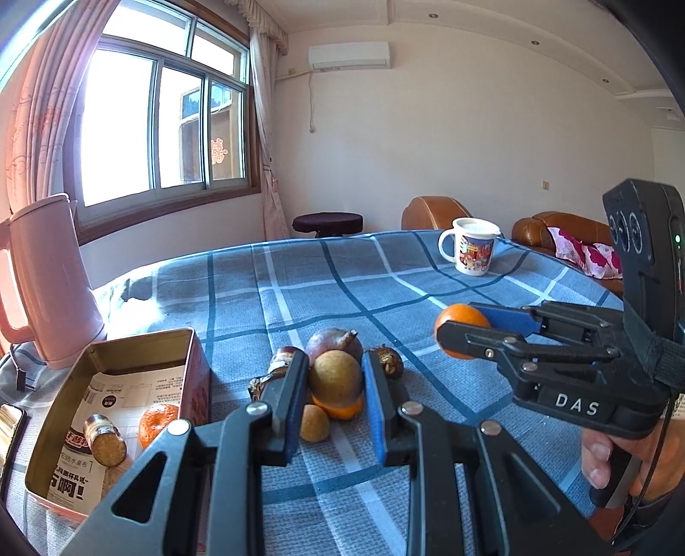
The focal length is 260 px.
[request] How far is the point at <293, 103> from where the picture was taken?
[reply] 2.08 m
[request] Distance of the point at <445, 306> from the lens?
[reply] 0.34 m
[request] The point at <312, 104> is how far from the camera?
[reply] 2.08 m
